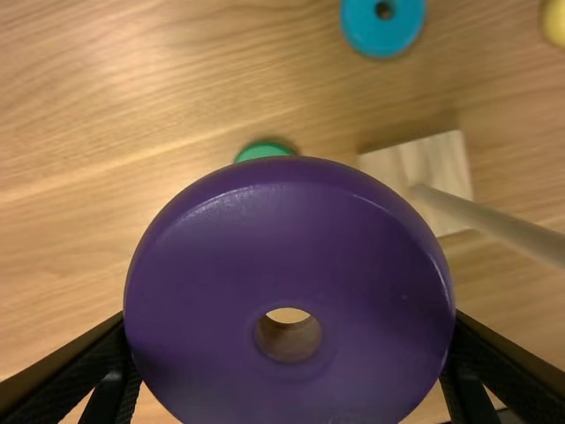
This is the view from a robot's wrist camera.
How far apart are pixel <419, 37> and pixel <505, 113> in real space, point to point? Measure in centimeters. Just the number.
9.7
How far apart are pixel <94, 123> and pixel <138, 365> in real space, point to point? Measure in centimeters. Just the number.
26.4
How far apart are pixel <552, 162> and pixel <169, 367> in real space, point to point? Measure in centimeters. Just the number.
34.6
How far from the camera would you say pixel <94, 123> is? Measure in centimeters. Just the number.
28.3
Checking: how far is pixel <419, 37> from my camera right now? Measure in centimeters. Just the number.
27.2
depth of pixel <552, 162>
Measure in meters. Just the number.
0.296
